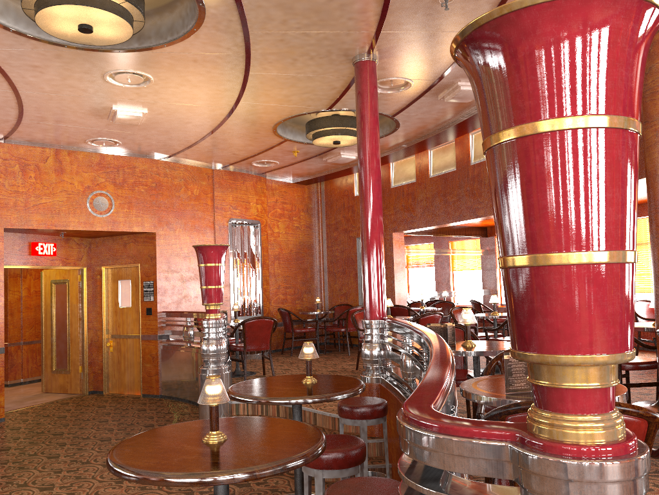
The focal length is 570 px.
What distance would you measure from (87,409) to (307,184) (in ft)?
18.4

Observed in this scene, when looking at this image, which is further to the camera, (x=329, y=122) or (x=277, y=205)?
(x=277, y=205)

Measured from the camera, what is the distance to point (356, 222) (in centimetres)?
1079

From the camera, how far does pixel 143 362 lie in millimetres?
8550

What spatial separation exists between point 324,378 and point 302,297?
7.29 m

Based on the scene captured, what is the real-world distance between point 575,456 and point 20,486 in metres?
5.01

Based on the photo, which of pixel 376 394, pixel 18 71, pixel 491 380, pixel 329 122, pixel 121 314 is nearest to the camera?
pixel 491 380

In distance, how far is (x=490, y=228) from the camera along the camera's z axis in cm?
1166

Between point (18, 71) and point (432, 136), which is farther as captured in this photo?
point (432, 136)

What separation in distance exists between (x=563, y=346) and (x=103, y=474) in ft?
16.1

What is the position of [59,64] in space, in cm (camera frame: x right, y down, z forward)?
(-240, -170, 508)

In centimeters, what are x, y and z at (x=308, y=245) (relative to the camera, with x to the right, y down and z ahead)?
(-41, -20, 1121)

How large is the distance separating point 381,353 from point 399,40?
2662 mm

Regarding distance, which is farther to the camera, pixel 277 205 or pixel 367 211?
pixel 277 205

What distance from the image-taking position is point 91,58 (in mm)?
4965

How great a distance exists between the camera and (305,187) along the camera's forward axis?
443 inches

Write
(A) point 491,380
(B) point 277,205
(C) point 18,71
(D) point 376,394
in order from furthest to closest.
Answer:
1. (B) point 277,205
2. (C) point 18,71
3. (D) point 376,394
4. (A) point 491,380

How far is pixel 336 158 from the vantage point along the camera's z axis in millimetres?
8966

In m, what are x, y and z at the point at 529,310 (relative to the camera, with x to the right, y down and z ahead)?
(0.36, 0.10, 1.02)

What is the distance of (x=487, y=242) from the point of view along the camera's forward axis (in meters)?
11.7

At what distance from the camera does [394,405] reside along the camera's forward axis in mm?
4306

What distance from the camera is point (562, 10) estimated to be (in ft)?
3.08

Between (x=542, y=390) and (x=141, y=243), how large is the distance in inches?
326
